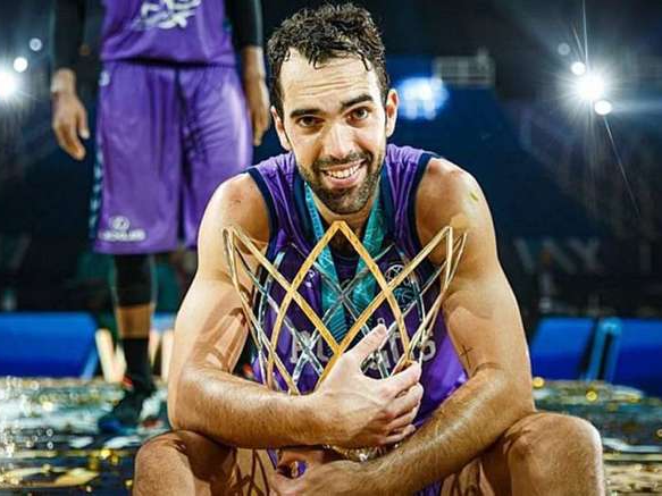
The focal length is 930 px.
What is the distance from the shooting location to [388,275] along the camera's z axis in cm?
152

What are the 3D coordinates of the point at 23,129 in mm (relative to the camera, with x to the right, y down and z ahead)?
(-1573, -604, 4749)

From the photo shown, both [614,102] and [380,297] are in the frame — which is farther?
[614,102]

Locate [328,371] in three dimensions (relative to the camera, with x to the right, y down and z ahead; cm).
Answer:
(0, 17, 127)

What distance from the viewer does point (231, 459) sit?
1406mm

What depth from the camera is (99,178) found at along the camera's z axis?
8.81 feet

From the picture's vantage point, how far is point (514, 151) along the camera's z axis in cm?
453

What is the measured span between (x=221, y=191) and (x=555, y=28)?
256 cm

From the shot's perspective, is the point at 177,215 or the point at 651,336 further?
the point at 651,336

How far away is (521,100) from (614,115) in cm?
56

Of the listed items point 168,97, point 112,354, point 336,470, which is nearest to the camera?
point 336,470

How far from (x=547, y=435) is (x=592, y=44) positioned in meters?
3.16

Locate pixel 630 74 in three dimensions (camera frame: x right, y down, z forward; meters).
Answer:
(1.73, -1.01, 5.36)

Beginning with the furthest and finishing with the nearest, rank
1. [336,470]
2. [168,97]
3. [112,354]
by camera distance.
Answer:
[112,354] > [168,97] > [336,470]

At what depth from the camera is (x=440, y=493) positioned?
1.45 meters

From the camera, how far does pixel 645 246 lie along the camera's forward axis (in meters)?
5.30

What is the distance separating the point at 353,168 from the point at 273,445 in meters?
0.43

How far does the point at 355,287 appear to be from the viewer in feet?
4.88

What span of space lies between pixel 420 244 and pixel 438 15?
2687mm

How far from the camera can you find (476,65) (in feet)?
16.2

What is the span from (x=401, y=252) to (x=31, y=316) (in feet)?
10.6

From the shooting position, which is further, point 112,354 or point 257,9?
point 112,354

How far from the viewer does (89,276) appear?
4.66 meters
